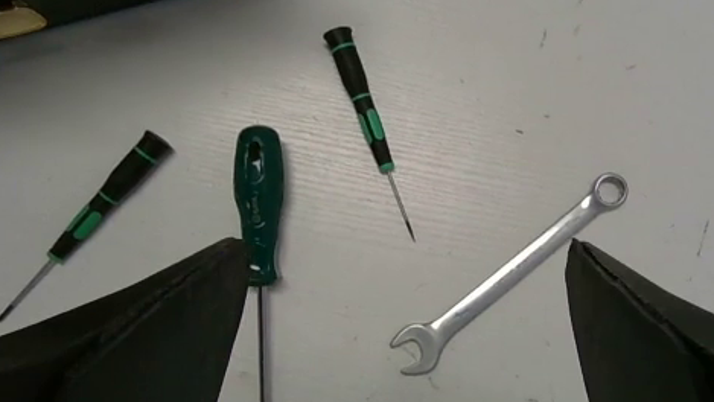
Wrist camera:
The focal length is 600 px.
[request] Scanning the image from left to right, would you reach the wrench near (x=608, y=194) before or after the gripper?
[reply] after
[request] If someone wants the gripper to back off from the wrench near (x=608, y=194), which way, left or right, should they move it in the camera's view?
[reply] left
